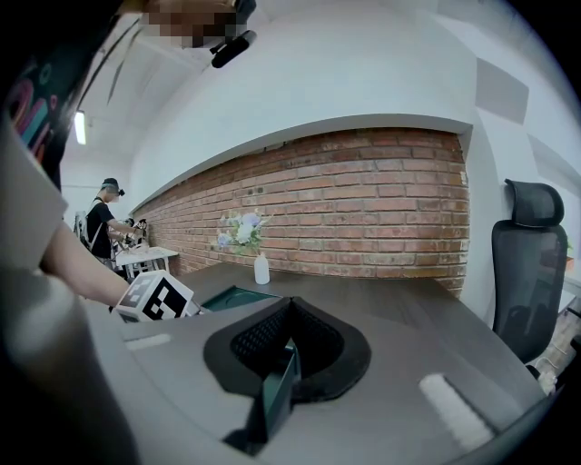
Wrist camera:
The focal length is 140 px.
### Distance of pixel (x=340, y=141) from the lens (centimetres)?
Pixel (x=340, y=141) has a depth from the camera of 54.7 cm.

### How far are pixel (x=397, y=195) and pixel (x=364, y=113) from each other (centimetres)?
Pixel (x=397, y=195) and pixel (x=364, y=113) sit about 35.0 cm from each other.

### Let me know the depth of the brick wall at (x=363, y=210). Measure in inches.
The brick wall at (x=363, y=210) appears at a camera distance of 21.2 in.

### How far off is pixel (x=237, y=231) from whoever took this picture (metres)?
Pixel (x=237, y=231) lies at roughly 0.507 m from the camera.

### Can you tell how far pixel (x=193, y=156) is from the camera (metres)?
Seen from the camera, pixel (x=193, y=156) lies at a depth of 0.752 m.

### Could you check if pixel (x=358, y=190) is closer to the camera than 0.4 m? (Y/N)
N.

